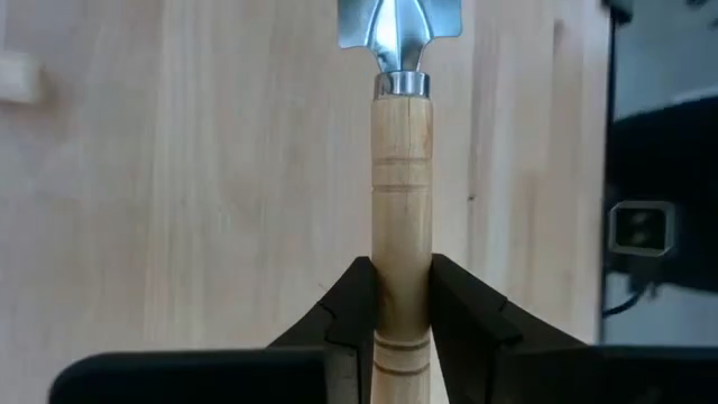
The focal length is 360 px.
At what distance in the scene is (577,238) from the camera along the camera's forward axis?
321mm

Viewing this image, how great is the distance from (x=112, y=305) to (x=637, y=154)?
0.437 metres

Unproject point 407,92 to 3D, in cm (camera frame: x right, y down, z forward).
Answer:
(1.1, -2.8, 8.8)

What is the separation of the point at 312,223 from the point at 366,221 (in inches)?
1.30

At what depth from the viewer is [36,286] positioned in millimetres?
131

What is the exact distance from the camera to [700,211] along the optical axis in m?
0.315

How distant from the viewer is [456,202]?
9.56 inches

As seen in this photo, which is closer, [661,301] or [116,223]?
[116,223]

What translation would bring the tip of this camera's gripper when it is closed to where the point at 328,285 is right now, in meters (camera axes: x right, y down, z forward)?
(-0.028, 0.023, 0.084)

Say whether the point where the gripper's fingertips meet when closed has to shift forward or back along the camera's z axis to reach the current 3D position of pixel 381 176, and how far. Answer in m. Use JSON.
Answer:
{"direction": "back", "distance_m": 0.018}

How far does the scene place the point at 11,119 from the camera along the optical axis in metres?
0.128

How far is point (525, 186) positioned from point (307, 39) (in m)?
0.195

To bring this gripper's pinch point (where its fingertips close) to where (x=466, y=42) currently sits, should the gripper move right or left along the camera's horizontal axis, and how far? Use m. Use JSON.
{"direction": "right", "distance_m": 0.061}

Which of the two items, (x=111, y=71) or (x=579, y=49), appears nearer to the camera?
(x=111, y=71)

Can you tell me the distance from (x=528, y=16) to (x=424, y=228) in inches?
10.64

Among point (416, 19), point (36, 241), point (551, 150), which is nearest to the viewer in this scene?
point (416, 19)

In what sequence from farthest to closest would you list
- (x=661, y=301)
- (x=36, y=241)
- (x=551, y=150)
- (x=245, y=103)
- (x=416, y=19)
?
(x=661, y=301) > (x=551, y=150) > (x=245, y=103) > (x=36, y=241) > (x=416, y=19)

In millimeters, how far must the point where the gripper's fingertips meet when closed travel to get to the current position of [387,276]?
18

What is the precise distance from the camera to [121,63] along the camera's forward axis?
145 mm

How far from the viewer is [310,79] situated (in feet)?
0.615

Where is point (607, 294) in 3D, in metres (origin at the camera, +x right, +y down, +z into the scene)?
(0.239, 0.086, 0.350)

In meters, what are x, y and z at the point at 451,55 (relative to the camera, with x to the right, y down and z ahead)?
(0.059, -0.099, 0.239)

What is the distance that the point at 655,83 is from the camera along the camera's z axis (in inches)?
13.89

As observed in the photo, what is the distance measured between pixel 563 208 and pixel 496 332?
0.290m

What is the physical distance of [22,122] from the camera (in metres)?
0.129

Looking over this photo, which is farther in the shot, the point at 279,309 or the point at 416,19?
the point at 279,309

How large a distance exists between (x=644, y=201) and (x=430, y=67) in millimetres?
245
